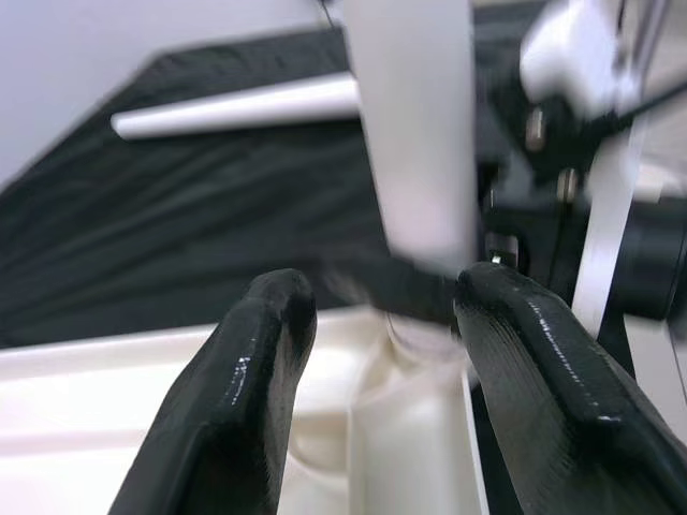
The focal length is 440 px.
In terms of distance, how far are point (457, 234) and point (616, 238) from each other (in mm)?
52

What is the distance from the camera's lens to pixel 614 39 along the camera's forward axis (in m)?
0.120

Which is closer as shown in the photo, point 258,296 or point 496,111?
point 258,296

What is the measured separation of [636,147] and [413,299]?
0.284 ft

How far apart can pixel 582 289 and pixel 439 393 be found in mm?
101

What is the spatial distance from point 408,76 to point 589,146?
55 millimetres

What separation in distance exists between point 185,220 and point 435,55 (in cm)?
33.9

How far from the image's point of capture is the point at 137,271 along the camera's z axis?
0.377m

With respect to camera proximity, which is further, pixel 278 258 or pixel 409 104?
pixel 278 258

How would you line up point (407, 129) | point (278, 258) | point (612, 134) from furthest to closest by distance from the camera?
point (278, 258) → point (407, 129) → point (612, 134)

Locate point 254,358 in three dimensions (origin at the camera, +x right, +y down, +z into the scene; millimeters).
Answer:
(-14, 15, 65)

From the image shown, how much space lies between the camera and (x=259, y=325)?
0.233 feet

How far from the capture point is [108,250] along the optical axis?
41.4 centimetres

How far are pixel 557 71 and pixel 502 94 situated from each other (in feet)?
0.054

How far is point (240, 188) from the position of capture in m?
0.425

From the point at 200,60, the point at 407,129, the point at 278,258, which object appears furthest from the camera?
the point at 200,60

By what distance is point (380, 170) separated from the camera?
15.7 centimetres

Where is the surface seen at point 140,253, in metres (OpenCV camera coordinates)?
(-0.191, -0.005, 0.396)

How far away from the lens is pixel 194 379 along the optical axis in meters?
0.064

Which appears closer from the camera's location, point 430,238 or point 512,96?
point 512,96

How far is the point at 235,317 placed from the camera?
0.073m

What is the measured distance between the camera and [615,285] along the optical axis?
14.5 centimetres

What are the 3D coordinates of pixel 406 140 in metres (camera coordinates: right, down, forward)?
(0.019, -0.039, 0.144)
